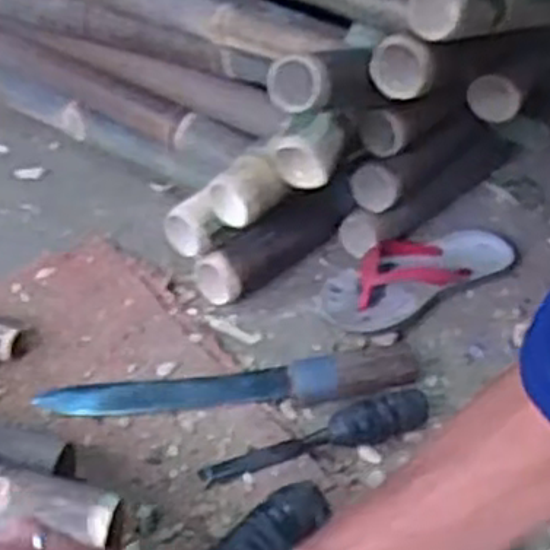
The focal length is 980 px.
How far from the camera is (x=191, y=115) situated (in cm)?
101.0

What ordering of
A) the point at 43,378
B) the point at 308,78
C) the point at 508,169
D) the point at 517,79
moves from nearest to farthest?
the point at 308,78
the point at 43,378
the point at 517,79
the point at 508,169

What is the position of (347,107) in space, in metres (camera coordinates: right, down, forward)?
(0.061, -0.139, 0.812)

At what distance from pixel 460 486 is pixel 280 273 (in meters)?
0.56

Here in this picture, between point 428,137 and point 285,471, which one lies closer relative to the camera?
point 285,471

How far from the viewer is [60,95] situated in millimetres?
1116

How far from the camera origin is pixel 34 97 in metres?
1.15

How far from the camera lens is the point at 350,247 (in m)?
0.97

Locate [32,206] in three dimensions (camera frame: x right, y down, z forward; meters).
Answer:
(-0.254, -0.072, 1.039)

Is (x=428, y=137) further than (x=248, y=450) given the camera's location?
Yes

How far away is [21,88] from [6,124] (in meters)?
0.05

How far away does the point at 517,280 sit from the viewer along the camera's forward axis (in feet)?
3.18

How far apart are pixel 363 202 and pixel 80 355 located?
0.32m

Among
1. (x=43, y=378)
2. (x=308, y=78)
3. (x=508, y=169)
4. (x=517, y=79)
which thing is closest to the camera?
(x=308, y=78)

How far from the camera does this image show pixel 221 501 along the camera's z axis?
2.442 feet

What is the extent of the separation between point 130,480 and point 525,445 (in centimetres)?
42.5

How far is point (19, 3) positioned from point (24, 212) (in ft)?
0.72

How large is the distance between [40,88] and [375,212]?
43.0 cm

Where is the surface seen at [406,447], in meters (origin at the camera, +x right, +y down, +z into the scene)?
(0.109, 0.143, 0.804)

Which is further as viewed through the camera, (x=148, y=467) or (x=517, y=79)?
(x=517, y=79)

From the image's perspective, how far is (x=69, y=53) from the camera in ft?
3.52

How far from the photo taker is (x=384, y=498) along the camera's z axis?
41.6cm

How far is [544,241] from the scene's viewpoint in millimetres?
1018
